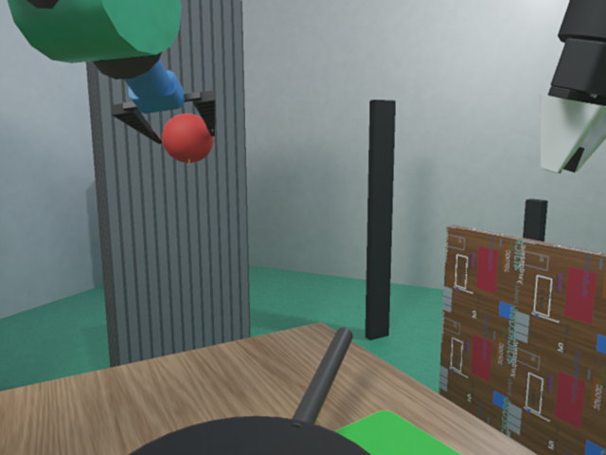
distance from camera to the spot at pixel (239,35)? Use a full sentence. The image puts the spot at pixel (239,35) at a depth of 158.1 cm.
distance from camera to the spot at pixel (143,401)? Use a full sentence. The image puts the spot at pixel (143,401) at a depth of 57.0 cm.
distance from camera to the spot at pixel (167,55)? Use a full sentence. The image puts the spot at pixel (167,55) at a depth of 147.9 cm.
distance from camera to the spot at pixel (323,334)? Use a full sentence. The image puts the spot at pixel (323,334) at a depth of 76.8 cm.
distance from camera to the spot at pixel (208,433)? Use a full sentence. The image puts the spot at pixel (208,433) at a depth of 44.4 cm.
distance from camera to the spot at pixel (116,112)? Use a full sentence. The image puts the spot at pixel (116,112) at a depth of 63.9 cm.
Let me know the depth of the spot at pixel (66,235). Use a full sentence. The distance from the camera to the spot at pixel (66,235) comes out to 299.8 cm.
